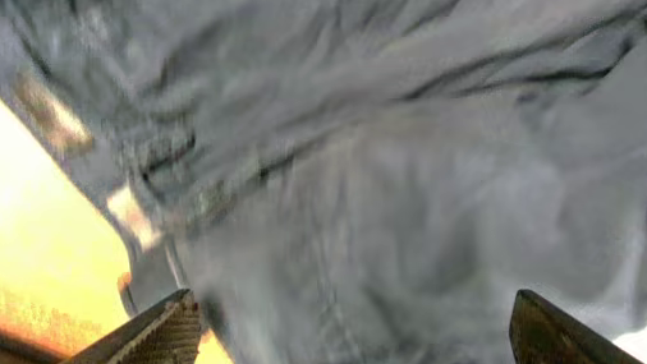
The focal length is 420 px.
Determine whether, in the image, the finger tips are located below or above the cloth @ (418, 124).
Below.

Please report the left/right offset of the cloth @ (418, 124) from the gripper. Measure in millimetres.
36 mm right.

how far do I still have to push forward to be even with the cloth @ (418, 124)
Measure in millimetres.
159 mm.

